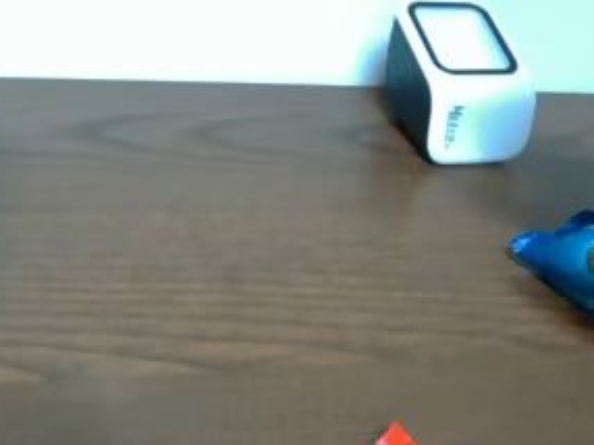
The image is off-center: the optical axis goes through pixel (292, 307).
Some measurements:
In the camera's frame, with x right, y down, z forward, what is the (x, y, z) position of the white barcode scanner in cm?
(12.0, -15.0, 48.1)
